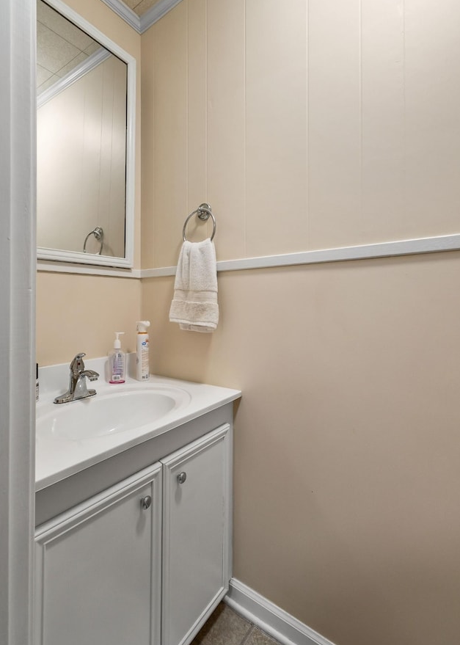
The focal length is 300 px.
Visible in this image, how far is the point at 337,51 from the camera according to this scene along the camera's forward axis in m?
0.90

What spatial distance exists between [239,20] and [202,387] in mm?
1325

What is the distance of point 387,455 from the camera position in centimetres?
84

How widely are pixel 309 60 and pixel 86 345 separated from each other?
1.23 m

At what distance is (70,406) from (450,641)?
1210mm

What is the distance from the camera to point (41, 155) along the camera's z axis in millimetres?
1044

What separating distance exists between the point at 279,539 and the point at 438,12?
1.57 meters

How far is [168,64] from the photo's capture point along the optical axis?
1.28 meters

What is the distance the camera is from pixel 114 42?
49.6 inches

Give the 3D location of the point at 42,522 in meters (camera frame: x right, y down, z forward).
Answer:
(-0.35, 0.37, 0.56)

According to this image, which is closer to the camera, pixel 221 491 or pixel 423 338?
pixel 423 338

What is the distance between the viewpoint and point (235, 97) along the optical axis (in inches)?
43.0

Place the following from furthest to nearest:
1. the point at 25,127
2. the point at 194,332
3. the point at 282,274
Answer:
the point at 194,332, the point at 282,274, the point at 25,127

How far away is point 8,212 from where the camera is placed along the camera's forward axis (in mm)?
341

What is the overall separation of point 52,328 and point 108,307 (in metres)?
0.24

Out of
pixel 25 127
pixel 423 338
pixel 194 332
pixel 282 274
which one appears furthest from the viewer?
pixel 194 332

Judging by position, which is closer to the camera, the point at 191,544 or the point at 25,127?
the point at 25,127

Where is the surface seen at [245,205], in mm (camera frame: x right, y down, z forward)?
(55, -412, 1073)

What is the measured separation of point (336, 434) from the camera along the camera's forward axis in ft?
3.00

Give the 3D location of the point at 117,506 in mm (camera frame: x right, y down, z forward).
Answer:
(-260, 425, 693)

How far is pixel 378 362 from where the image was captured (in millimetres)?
850

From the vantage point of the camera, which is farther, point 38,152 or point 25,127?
point 38,152

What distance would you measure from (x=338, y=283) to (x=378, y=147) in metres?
0.38
